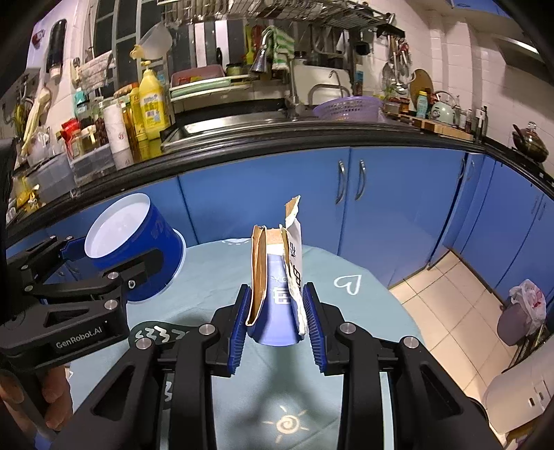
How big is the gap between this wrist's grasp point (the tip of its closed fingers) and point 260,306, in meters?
0.03

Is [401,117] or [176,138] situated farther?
[401,117]

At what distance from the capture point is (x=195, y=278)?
13.79 inches

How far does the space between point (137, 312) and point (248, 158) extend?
13.45 inches

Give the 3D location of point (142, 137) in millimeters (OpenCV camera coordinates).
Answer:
(-507, -370, 621)

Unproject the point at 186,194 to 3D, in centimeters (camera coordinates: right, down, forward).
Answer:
(-17.1, -7.8, 37.4)

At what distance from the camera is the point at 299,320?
9.8 centimetres

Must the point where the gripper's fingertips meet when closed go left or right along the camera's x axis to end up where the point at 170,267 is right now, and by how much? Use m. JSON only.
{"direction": "left", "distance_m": 0.086}

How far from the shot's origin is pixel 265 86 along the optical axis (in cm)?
73.8

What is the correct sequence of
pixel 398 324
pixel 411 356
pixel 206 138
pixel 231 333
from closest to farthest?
pixel 411 356
pixel 231 333
pixel 398 324
pixel 206 138

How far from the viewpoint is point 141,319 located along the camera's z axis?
27.4cm

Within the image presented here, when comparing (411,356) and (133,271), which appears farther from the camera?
(133,271)

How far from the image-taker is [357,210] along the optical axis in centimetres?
55.6

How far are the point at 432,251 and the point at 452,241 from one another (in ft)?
0.90

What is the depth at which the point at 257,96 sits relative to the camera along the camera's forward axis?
2.478 feet

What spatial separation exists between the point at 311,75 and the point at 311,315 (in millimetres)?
947

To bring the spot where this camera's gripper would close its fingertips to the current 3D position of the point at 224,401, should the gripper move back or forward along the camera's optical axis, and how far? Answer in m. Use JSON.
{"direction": "forward", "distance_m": 0.056}

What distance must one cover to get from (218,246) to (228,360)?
0.37 metres

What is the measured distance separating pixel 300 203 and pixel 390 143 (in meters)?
0.30

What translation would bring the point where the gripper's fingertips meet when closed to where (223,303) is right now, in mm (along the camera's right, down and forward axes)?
(-82, 67, 177)

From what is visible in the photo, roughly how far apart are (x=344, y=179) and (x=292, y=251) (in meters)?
0.42

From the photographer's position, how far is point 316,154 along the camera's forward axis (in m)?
0.42

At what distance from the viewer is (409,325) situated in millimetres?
246

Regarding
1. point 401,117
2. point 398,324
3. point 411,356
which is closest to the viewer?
point 411,356

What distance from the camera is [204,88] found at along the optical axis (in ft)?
1.78

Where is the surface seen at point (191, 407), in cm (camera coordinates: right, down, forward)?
(-2.3, 4.7, 4.0)

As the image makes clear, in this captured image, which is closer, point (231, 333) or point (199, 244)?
point (231, 333)
